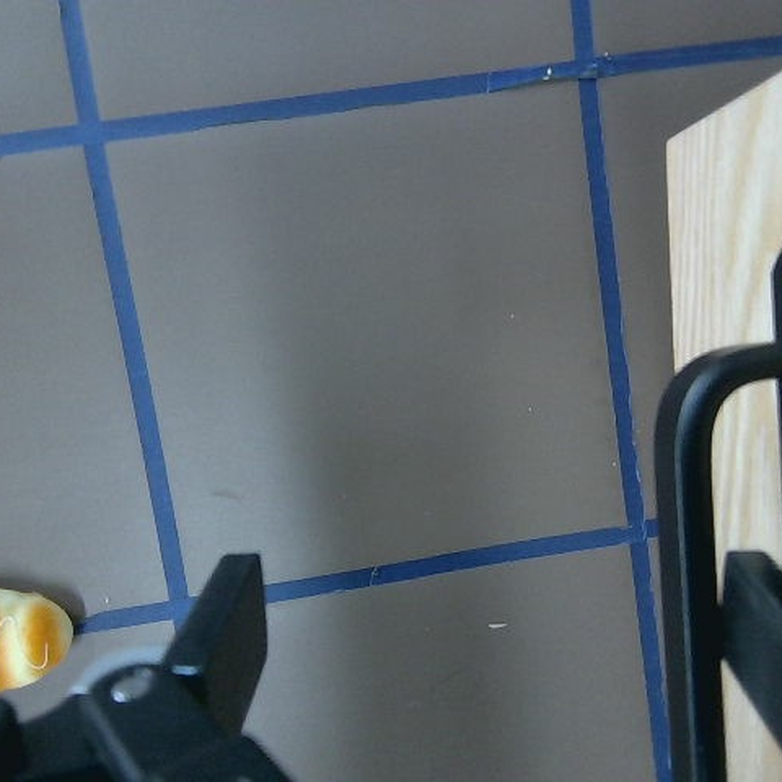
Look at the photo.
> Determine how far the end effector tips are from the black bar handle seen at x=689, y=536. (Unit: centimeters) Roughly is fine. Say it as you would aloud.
four centimetres
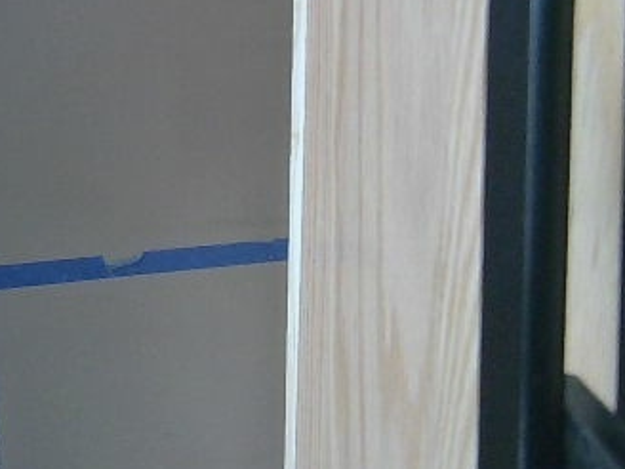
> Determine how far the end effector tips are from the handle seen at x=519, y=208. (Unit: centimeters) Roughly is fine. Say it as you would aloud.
six centimetres
